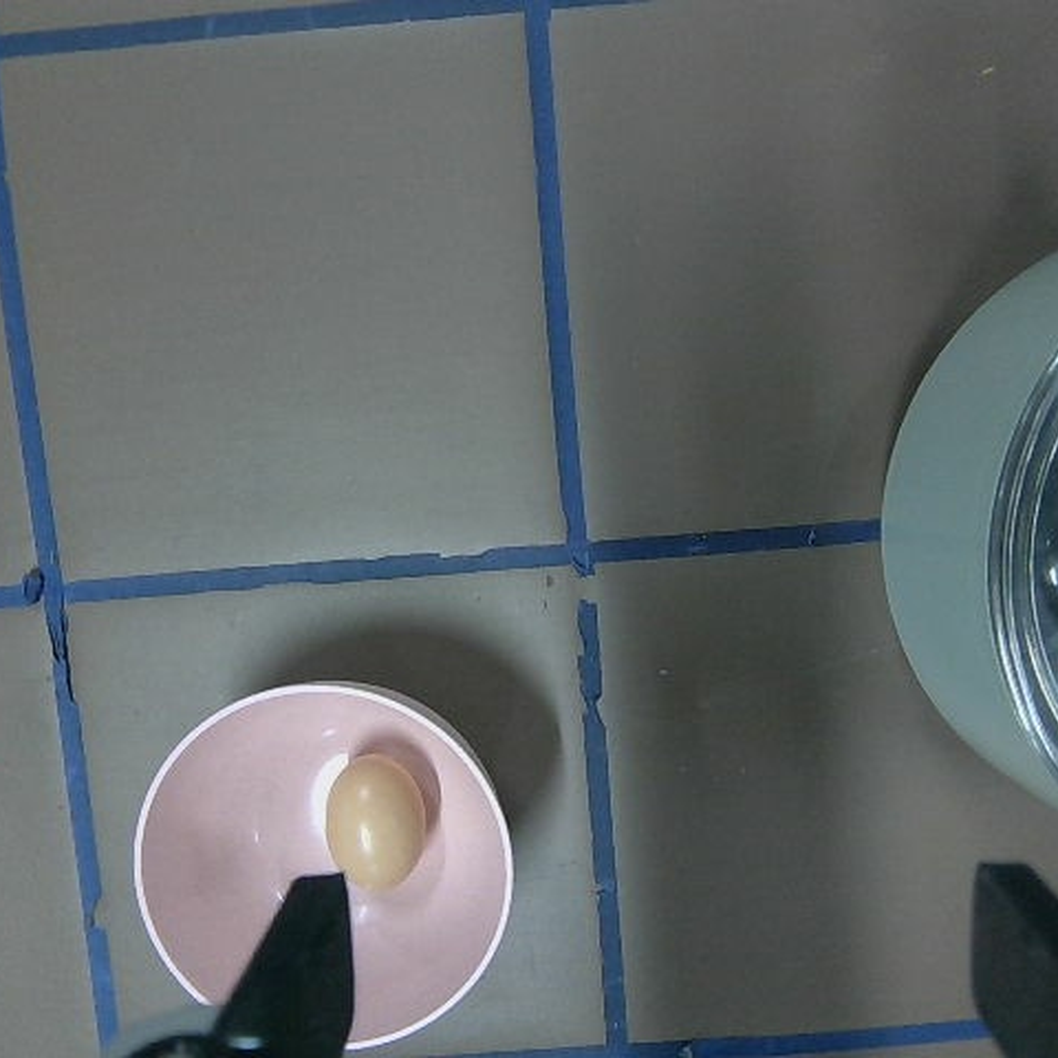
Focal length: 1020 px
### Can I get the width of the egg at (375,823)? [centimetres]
roughly 4.3 centimetres

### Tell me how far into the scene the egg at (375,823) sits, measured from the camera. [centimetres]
roughly 43.1 centimetres

